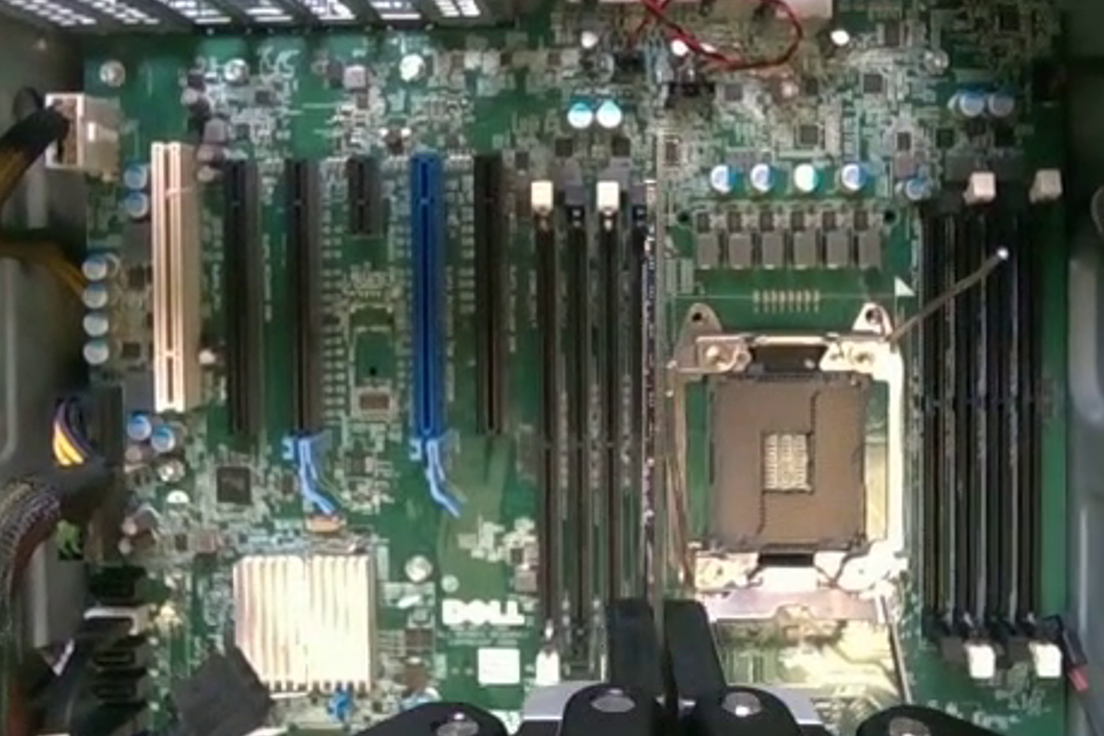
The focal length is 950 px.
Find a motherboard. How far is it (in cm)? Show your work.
Position in the image: (494, 333)
Endpoints: (123, 413), (1060, 342)
Span in the image = √((1060 - 123)² + (413 - 342)²) = 940 px
Actual span ≈ 30.9 cm
Depth = focal length × actual span / span in the image = 950 × 30.9 / 940 = 31.2 cm
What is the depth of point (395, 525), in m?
0.314
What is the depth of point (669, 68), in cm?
30.9
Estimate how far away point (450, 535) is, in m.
0.314
